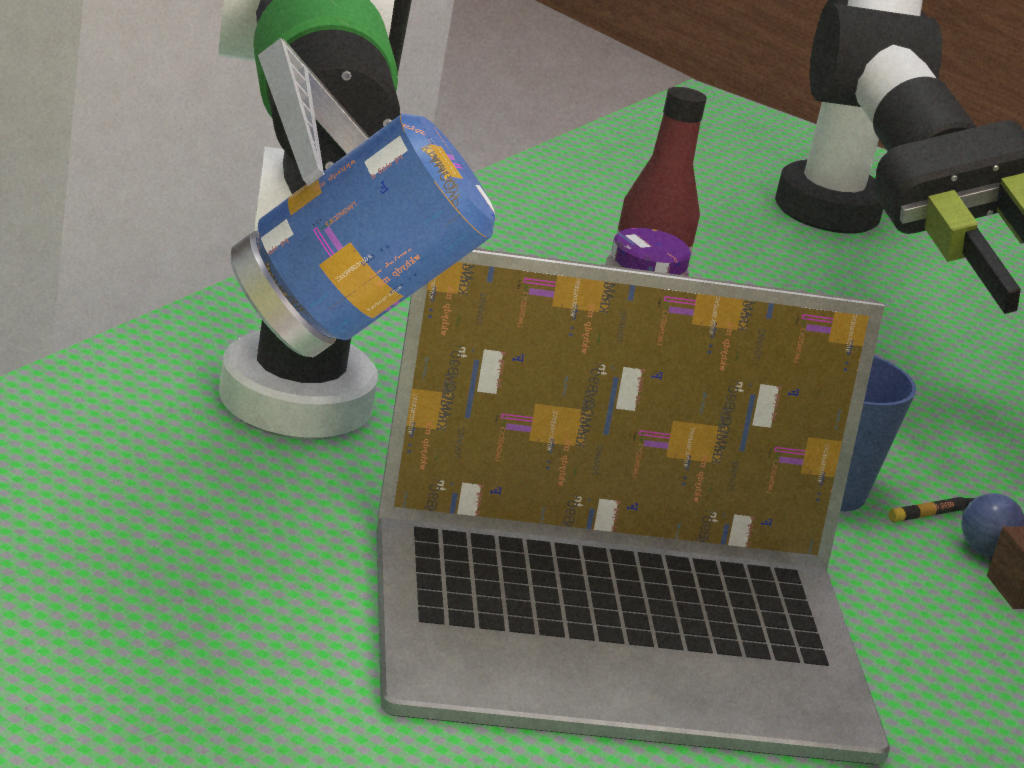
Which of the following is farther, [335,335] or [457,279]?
[457,279]

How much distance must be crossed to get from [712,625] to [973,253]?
0.385 m

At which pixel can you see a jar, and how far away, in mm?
[363, 236], 970 mm

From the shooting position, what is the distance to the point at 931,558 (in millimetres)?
1561

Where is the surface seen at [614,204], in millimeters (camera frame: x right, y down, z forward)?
(96, -168, 2050)

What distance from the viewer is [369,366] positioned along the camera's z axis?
5.233 feet

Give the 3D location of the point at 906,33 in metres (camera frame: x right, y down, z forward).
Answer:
(0.316, -0.281, 1.755)

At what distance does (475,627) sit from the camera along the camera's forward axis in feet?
4.460

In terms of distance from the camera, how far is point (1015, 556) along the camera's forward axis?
4.975 feet

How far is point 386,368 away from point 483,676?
413 millimetres

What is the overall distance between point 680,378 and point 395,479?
20.0cm

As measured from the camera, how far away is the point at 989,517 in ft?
5.095

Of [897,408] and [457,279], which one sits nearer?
[457,279]

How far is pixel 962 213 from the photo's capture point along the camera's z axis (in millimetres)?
1622

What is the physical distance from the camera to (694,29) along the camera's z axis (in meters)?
4.788

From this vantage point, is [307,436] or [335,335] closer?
[335,335]

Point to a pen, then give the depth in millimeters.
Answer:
(929, 509), 1609 millimeters

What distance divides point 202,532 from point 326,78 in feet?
1.399

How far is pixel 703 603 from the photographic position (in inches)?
56.33
